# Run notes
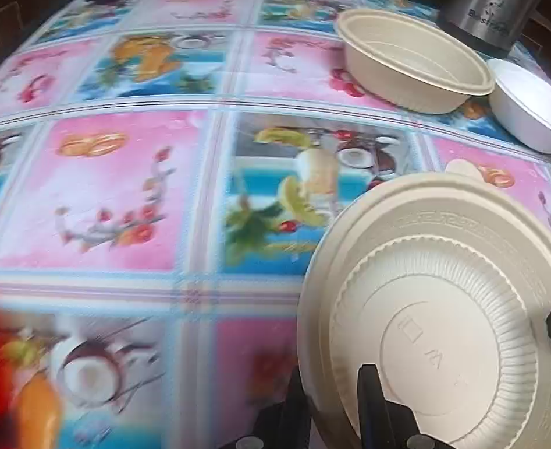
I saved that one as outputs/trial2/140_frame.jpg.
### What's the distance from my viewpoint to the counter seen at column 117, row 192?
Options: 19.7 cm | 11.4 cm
19.7 cm

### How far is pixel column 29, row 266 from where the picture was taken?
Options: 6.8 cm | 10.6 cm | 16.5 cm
16.5 cm

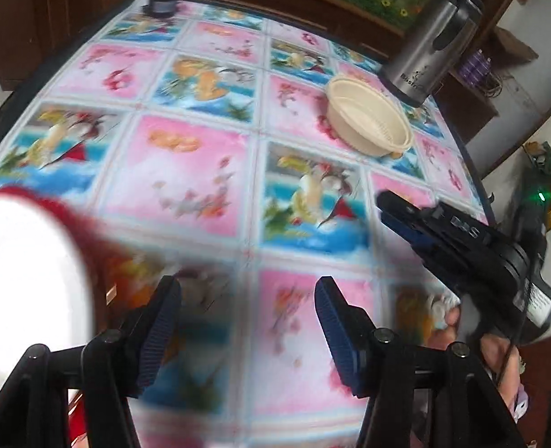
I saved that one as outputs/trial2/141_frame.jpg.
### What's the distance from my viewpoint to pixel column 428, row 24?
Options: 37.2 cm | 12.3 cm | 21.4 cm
37.2 cm

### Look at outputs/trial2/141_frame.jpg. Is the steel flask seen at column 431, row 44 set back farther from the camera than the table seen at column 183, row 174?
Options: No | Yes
Yes

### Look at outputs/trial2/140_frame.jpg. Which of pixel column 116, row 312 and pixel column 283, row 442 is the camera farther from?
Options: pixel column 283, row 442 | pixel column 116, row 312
pixel column 116, row 312

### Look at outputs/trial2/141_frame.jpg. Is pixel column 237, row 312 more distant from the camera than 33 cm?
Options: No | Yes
No

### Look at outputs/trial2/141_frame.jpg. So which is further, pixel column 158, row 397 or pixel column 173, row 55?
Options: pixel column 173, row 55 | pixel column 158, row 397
pixel column 173, row 55

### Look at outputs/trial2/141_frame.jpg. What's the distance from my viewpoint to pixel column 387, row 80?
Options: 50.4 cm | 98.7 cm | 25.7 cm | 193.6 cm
50.4 cm

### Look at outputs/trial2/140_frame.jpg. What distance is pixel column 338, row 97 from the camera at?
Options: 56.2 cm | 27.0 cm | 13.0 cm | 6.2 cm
27.0 cm

